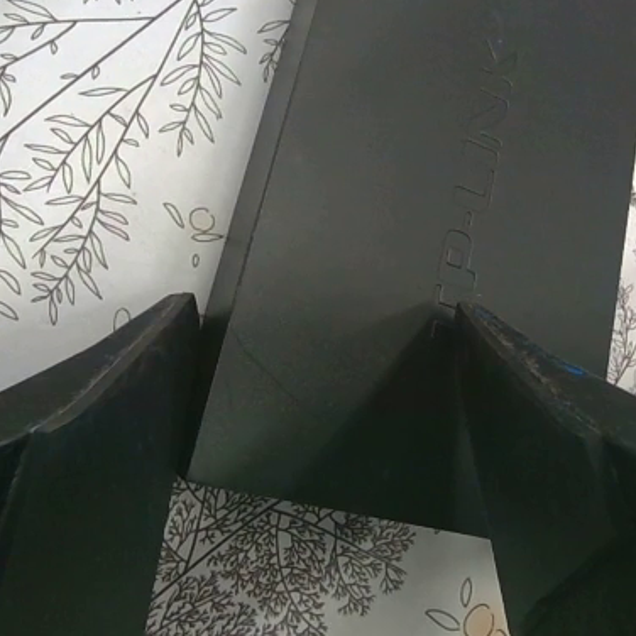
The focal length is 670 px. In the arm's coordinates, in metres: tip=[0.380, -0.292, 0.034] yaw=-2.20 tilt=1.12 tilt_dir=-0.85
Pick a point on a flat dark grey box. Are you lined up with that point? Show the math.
Flat dark grey box: pixel (447, 129)
Where the gripper would land, going straight down: (325, 316)
Error right in the image ≈ 0.026 m
Error up in the image ≈ 0.045 m
Image right, in the arm's axes = (cos(yaw), sin(yaw)) = (cos(-2.20), sin(-2.20)) = (-0.589, -0.808)
Image up, in the arm's axes = (-sin(yaw), cos(yaw)) = (0.808, -0.589)
Move = error right × image right + error up × image up = 0.026 × (-0.589, -0.808) + 0.045 × (0.808, -0.589) = (0.021, -0.048) m
Goal = tip + move = (0.380, -0.292) + (0.021, -0.048) = (0.401, -0.340) m
Distance to move = √(0.021² + (-0.048)²) = 0.052 m
Lined up (within 0.02 m)? 0.052 ≥ 0.02, so no
